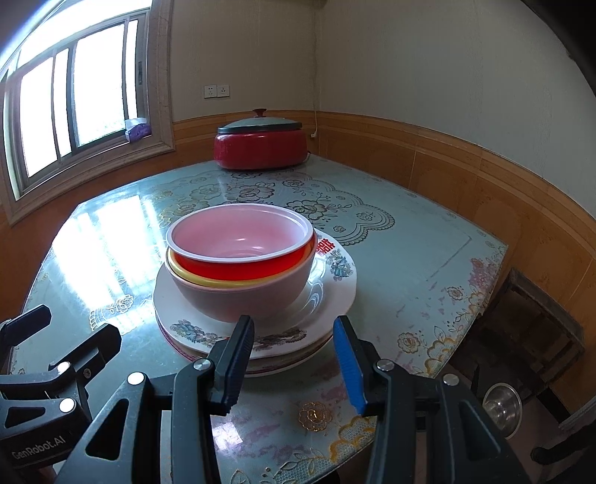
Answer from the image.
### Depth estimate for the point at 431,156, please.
It's about 104.1 cm away.

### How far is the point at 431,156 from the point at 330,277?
It's about 127.0 cm.

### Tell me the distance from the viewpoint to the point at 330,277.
22.2 cm or so.

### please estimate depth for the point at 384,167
The depth is 135.6 cm.

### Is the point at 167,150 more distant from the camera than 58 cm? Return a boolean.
true

